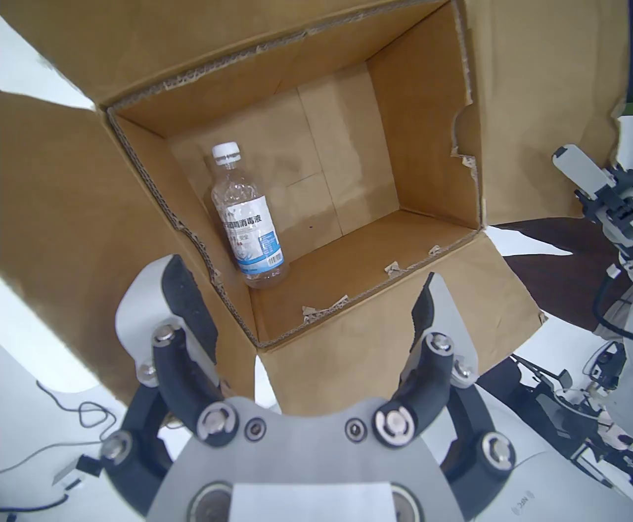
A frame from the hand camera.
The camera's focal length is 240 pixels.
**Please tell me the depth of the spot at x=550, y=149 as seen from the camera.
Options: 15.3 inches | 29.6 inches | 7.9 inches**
7.9 inches

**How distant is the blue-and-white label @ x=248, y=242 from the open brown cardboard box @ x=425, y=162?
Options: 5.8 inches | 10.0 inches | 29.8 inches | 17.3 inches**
10.0 inches

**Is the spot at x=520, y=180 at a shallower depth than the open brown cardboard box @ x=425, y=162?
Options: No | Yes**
Yes

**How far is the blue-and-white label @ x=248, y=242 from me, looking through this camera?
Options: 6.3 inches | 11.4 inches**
11.4 inches

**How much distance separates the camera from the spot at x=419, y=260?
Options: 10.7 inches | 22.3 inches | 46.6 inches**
10.7 inches

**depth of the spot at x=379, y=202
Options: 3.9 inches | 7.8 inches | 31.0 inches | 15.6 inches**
15.6 inches

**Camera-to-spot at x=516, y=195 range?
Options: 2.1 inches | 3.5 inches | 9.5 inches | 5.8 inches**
9.5 inches

